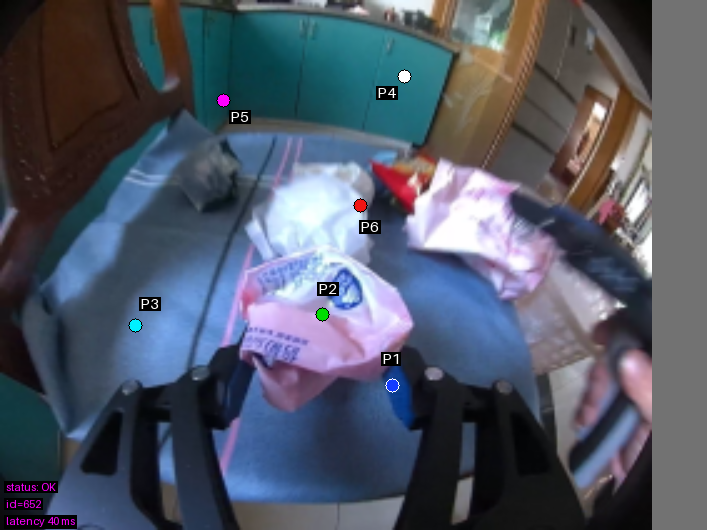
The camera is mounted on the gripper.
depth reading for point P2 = 9.2cm
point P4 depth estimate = 107.5cm
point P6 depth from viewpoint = 14.5cm
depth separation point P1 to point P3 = 5.3cm
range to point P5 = 114.0cm
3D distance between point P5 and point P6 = 144.8cm
